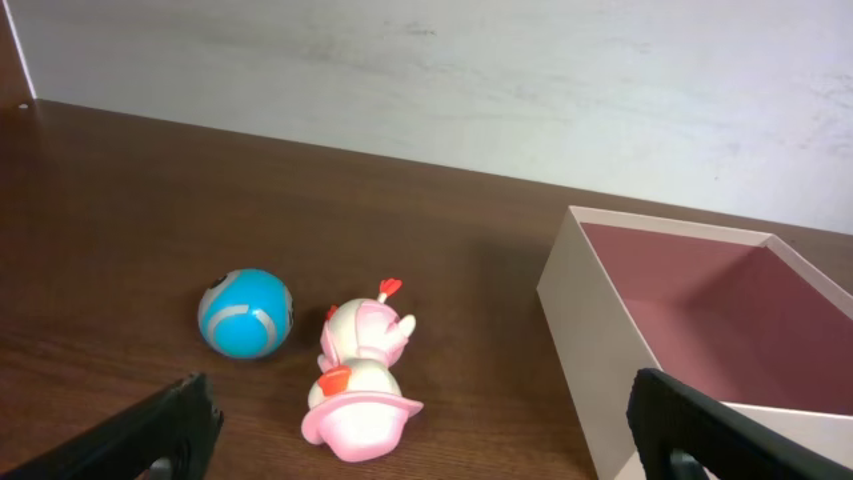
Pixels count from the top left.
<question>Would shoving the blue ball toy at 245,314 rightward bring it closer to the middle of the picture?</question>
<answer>yes</answer>
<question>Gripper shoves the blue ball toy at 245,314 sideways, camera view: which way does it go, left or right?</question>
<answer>left</answer>
